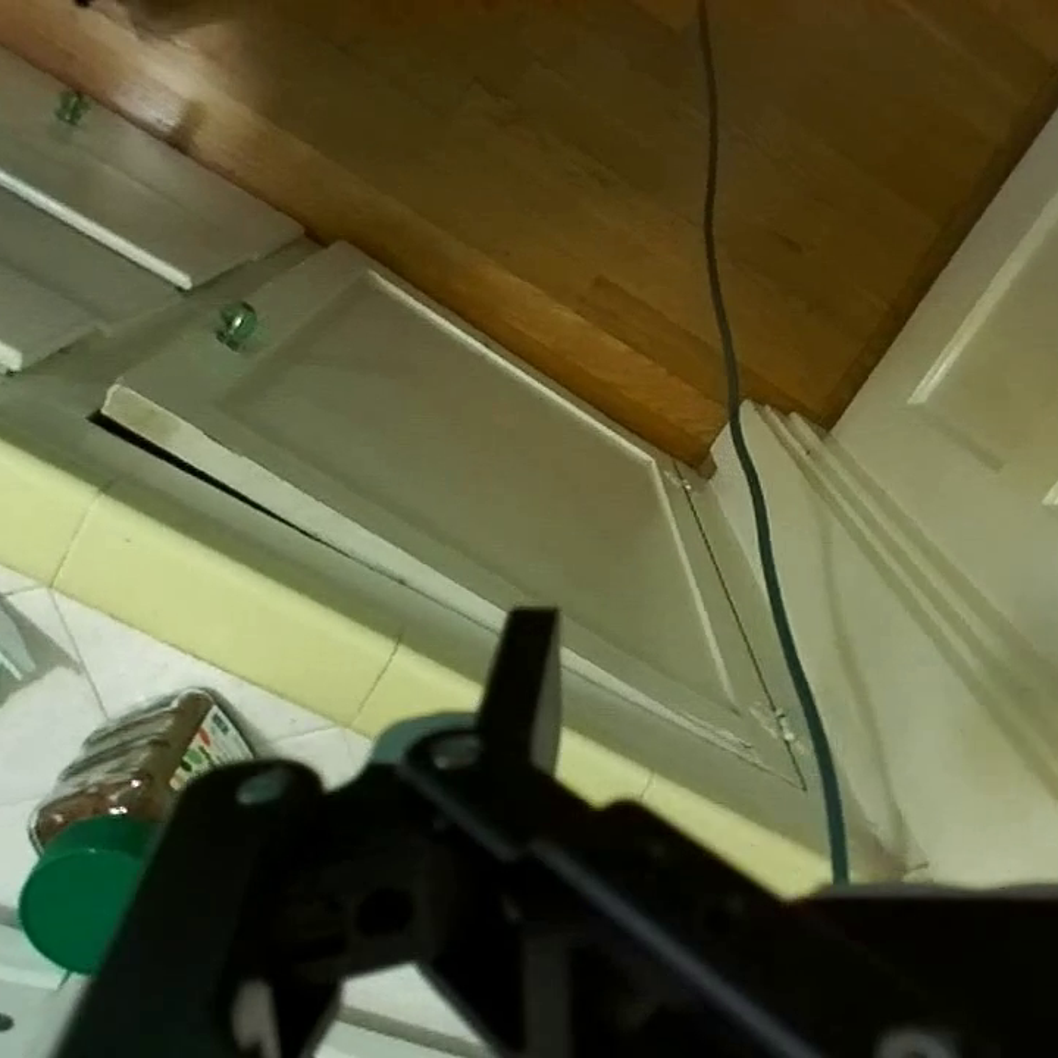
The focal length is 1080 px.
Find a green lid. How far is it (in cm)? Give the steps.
Location: (81, 883)
Edges: (47, 955), (113, 816)
Size in the image = √((113 − 47)² + (955 − 816)²) = 154 px
Actual size ≈ 6.1 cm
Depth = focal length × actual size ÷ size in the image = 1080 × 6.1 ÷ 154 = 42.8 cm
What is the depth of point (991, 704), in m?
0.672
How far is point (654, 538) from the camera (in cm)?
103.2
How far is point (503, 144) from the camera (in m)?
1.275
